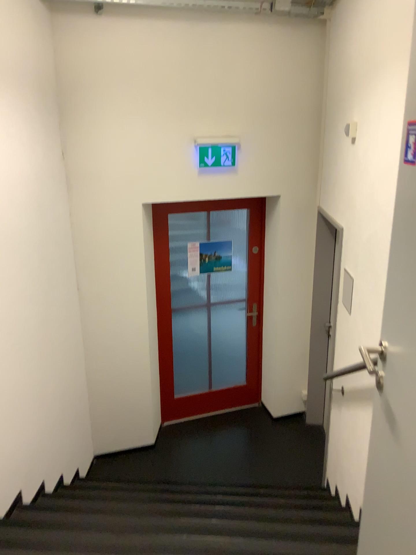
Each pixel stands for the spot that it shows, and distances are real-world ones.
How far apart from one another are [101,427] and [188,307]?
125 centimetres

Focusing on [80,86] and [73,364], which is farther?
[73,364]

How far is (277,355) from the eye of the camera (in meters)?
4.12

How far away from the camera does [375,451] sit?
1.19 metres

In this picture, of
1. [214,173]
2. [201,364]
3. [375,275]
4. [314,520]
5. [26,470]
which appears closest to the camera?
[375,275]

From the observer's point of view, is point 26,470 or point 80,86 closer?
point 26,470

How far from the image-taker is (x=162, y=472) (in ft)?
11.7

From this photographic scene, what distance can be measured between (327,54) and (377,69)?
1.40 m

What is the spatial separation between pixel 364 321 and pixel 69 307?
78.2 inches

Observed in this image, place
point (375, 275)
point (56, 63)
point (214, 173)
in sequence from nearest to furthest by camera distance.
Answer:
1. point (375, 275)
2. point (56, 63)
3. point (214, 173)

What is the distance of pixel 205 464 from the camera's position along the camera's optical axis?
3.70m

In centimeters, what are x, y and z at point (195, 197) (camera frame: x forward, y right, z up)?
(350, -9, 57)

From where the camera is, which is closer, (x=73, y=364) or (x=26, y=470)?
(x=26, y=470)

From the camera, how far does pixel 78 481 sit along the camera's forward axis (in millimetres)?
3240

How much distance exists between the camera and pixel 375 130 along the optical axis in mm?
2098

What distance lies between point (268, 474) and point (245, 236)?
201cm

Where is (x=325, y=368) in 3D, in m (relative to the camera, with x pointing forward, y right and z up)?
(3.93, 1.01, -0.83)

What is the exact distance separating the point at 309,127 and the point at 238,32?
91cm

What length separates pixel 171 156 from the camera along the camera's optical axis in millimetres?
3385

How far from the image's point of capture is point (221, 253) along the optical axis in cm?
409

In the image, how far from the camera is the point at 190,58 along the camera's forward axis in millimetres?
3238

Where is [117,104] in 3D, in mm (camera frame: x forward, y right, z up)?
(3164, -621, 1152)

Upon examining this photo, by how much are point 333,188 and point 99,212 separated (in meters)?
1.65
